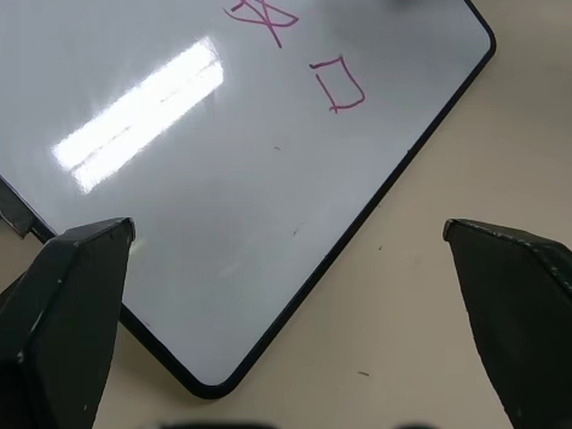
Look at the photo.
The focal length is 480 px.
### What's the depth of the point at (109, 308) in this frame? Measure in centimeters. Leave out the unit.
8.6

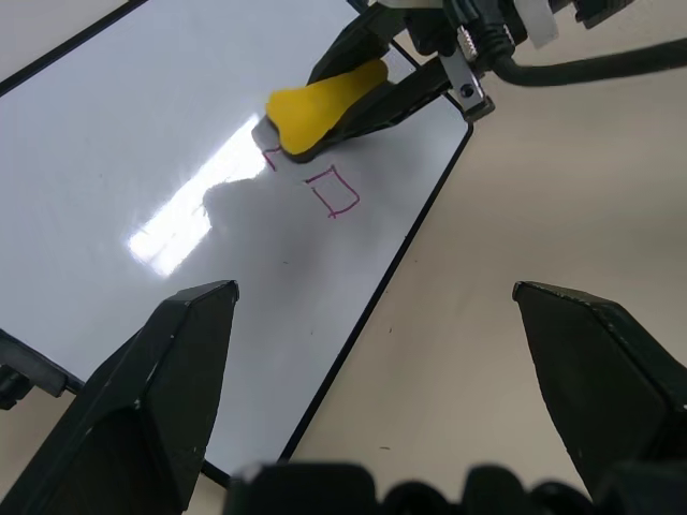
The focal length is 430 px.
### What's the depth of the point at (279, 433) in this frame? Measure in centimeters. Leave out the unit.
18.8

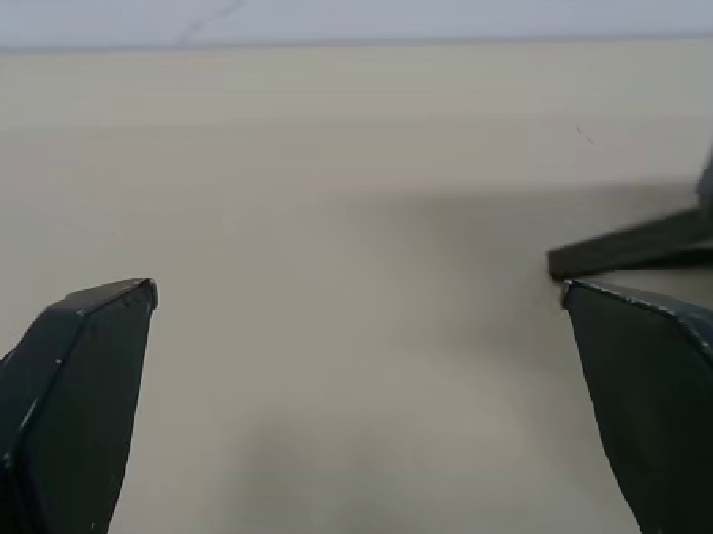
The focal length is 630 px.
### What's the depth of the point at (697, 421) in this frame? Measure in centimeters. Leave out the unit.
7.3

